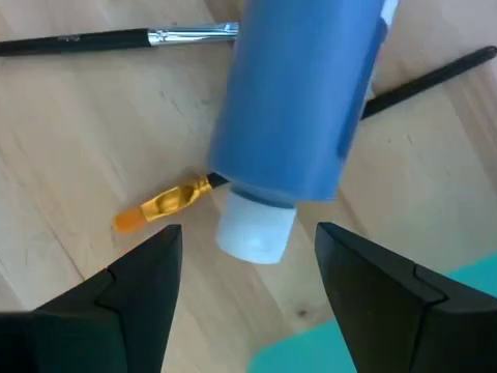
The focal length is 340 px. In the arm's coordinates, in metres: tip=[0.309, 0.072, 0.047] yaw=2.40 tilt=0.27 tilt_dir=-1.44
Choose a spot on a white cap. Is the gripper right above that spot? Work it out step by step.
White cap: pixel (255, 223)
Where the gripper would land: (259, 232)
Gap right in the picture ≈ -0.001 m
Gap up in the picture ≈ 0.004 m
Picture right, in the arm's axes = (cos(yaw), sin(yaw)) = (cos(2.40), sin(2.40)) = (-0.737, 0.675)
Picture up, in the arm's axes = (-sin(yaw), cos(yaw)) = (-0.675, -0.737)
Move = gap right × picture right + gap up × picture up = -0.001 × (-0.737, 0.675) + 0.004 × (-0.675, -0.737) = (-0.002, -0.004) m
Goal = tip + move = (0.309, 0.072) + (-0.002, -0.004) = (0.307, 0.068) m
Distance to move = √((-0.002)² + (-0.004)²) = 0.004 m
Lined up (within 0.02 m)? 0.004 < 0.02, so yes
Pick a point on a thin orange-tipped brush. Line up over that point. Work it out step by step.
Thin orange-tipped brush: pixel (179, 197)
Where the gripper would land: (259, 232)
Gap right in the picture ≈ -0.042 m
Gap up in the picture ≈ 0.002 m
Picture right, in the arm's axes = (cos(yaw), sin(yaw)) = (cos(2.40), sin(2.40)) = (-0.737, 0.675)
Picture up, in the arm's axes = (-sin(yaw), cos(yaw)) = (-0.675, -0.737)
Move = gap right × picture right + gap up × picture up = -0.042 × (-0.737, 0.675) + 0.002 × (-0.675, -0.737) = (0.030, -0.030) m
Goal = tip + move = (0.309, 0.072) + (0.030, -0.030) = (0.339, 0.042) m
Distance to move = √(0.030² + (-0.030)²) = 0.042 m
Already lined up (within 0.02 m)? 0.042 ≥ 0.02, so no
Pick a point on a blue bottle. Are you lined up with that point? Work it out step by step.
Blue bottle: pixel (308, 45)
Where the gripper would land: (259, 232)
Gap right in the picture ≈ 0.014 m
Gap up in the picture ≈ 0.062 m
Picture right, in the arm's axes = (cos(yaw), sin(yaw)) = (cos(2.40), sin(2.40)) = (-0.737, 0.675)
Picture up, in the arm's axes = (-sin(yaw), cos(yaw)) = (-0.675, -0.737)
Move = gap right × picture right + gap up × picture up = 0.014 × (-0.737, 0.675) + 0.062 × (-0.675, -0.737) = (-0.052, -0.036) m
Goal = tip + move = (0.309, 0.072) + (-0.052, -0.036) = (0.257, 0.036) m
Distance to move = √((-0.052)² + (-0.036)²) = 0.063 m
Lined up (within 0.02 m)? 0.063 ≥ 0.02, so no
